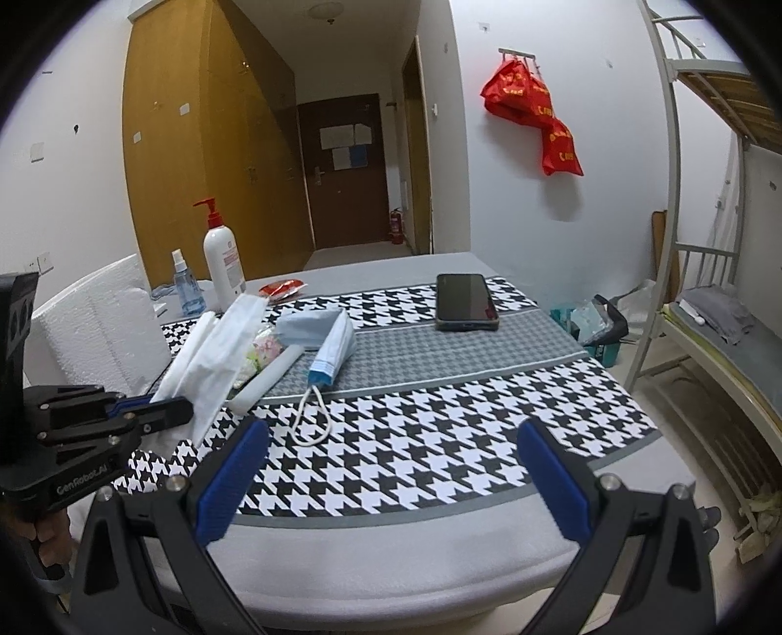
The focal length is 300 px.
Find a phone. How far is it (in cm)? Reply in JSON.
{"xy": [466, 301], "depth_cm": 39.2}
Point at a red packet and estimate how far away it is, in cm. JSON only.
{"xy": [283, 288], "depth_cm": 47.1}
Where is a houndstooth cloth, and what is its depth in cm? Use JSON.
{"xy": [440, 415], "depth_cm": 23.9}
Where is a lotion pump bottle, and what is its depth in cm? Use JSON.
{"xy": [225, 264], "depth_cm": 42.8}
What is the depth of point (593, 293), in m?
1.532
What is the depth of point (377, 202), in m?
3.682
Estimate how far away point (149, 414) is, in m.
0.132
